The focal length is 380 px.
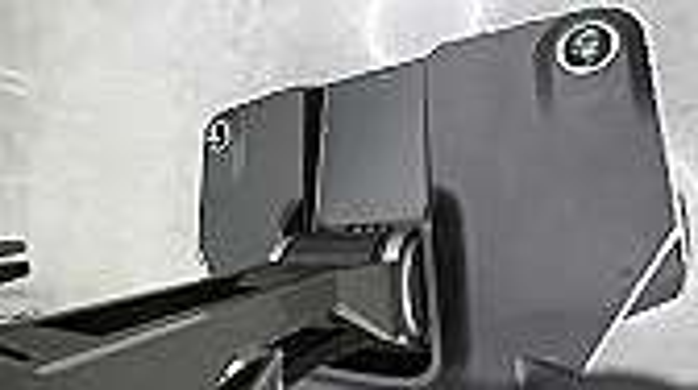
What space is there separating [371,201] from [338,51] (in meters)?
0.483

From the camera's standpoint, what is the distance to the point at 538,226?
392 millimetres

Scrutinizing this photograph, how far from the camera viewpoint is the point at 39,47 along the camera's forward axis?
59.71 inches

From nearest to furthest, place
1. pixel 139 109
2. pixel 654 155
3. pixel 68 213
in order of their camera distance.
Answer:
1. pixel 654 155
2. pixel 139 109
3. pixel 68 213

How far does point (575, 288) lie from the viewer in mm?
368

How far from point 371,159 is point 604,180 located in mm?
277

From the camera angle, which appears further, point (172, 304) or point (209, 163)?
point (209, 163)

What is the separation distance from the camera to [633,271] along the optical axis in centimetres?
34.8

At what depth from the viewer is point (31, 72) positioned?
60.78 inches

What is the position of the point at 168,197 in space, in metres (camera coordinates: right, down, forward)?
(-0.541, 0.006, 1.128)

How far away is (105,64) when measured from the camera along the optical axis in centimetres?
129.3

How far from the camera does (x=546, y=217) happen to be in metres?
0.390

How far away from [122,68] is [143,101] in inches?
6.68

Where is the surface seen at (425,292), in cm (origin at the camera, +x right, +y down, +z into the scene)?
(8.2, 10.4, 39.8)

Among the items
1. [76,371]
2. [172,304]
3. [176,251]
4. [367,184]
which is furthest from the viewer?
[176,251]

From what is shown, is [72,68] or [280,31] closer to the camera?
[280,31]

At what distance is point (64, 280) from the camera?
1401 mm

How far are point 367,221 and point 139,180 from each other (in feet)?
3.203

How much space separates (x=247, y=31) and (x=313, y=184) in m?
0.634

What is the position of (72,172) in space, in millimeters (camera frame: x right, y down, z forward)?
(-1022, -86, 1388)

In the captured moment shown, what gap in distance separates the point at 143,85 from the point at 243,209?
0.849 metres

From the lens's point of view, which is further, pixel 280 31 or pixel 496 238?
pixel 280 31

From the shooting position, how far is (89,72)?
4.399 feet
